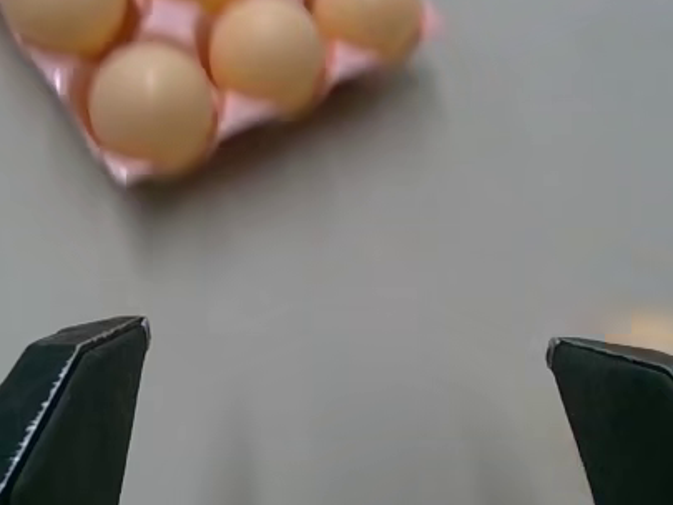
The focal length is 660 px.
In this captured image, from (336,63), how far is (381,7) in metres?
0.026

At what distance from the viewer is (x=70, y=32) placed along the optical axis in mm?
208

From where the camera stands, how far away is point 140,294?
0.202 meters

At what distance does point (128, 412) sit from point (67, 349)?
0.82 inches

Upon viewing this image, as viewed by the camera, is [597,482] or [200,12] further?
[200,12]

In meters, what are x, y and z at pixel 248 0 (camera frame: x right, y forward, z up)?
(-0.030, 0.226, 0.084)

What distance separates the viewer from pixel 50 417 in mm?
62

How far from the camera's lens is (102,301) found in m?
0.199

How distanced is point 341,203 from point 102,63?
9.1 cm

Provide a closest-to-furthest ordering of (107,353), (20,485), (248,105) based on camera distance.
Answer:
1. (20,485)
2. (107,353)
3. (248,105)

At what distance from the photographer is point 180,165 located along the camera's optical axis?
208mm

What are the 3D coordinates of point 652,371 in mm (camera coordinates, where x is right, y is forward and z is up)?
(37, 78, -14)

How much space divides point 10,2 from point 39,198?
63 millimetres

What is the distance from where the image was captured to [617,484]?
0.277 feet

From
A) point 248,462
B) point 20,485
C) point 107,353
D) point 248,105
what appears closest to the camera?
point 20,485

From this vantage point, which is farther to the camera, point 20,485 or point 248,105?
point 248,105

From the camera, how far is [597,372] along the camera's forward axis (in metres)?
0.091

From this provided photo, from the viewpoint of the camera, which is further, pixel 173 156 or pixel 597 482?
pixel 173 156

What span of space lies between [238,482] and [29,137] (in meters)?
0.143

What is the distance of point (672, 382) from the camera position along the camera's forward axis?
7.4 centimetres

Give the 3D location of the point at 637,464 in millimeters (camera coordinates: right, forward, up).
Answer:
(37, 80, -26)

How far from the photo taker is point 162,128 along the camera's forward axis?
19.9cm

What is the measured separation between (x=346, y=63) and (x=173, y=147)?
0.232 feet
